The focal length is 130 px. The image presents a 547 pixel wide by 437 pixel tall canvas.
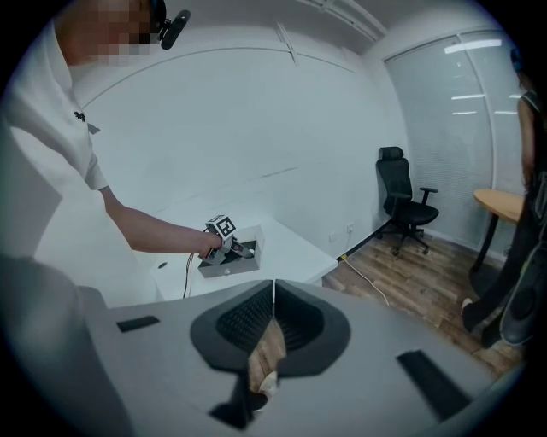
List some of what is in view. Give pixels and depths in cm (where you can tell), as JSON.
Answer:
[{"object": "box", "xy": [230, 266], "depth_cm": 42.7}, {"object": "black office chair", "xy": [402, 210]}]

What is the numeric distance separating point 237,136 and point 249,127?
0.099 meters

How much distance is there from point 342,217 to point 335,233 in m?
0.165

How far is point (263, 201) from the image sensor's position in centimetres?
83.9

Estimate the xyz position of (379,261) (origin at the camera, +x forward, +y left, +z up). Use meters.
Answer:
(1.058, -1.064, -0.456)

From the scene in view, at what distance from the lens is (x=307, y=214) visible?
979 millimetres

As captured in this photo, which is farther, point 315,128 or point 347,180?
point 347,180

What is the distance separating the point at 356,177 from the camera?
1.097 meters

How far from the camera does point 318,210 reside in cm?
100.7

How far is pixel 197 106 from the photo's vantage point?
563mm

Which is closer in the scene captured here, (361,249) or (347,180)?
(347,180)

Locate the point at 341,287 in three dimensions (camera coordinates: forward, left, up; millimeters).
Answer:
(980, -585, -621)

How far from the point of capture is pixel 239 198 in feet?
2.559

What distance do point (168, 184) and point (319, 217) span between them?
3.526 feet

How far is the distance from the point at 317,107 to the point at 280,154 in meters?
0.546

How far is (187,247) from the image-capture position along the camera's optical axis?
30.1cm

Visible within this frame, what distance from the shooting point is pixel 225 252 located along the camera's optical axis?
14.74 inches

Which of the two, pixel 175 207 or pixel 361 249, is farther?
pixel 361 249
